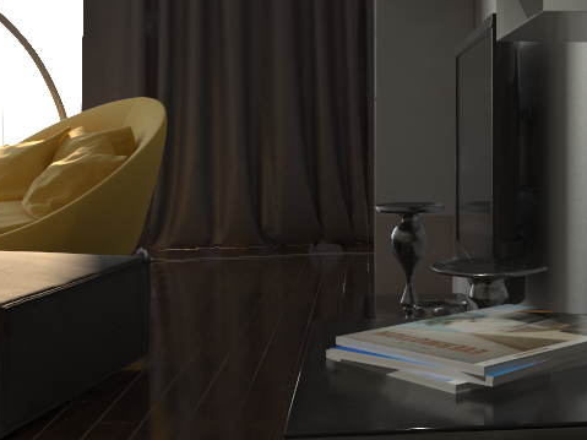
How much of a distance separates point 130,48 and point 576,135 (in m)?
5.60

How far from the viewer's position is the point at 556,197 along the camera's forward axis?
7.76 ft

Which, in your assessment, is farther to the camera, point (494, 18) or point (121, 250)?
point (121, 250)

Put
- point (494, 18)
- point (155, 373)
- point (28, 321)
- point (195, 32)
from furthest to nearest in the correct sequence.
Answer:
point (195, 32)
point (155, 373)
point (28, 321)
point (494, 18)

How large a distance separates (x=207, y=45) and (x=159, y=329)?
3199 mm

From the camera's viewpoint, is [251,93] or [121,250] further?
[251,93]

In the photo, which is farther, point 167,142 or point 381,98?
point 167,142

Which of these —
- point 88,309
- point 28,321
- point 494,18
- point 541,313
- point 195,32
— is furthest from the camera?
point 195,32

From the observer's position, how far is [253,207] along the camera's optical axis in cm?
771

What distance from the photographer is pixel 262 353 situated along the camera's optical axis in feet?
13.7

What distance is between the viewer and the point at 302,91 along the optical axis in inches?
299

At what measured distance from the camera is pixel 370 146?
296 inches

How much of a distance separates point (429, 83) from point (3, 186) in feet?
8.61

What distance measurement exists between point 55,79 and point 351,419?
7.03m

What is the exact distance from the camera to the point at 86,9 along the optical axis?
7.38 meters

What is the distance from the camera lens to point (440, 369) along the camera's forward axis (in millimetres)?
1219

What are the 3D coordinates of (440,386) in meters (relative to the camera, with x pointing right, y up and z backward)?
(0.16, -0.19, -1.20)

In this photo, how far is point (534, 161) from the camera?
266 cm

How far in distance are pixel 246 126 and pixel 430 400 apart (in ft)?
21.2

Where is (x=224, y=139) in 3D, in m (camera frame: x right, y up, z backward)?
(-0.45, 0.55, -7.56)

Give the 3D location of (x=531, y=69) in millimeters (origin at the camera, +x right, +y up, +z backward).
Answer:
(606, 387, -2719)

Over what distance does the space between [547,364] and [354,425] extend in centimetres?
28

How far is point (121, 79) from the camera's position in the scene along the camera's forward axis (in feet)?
24.5
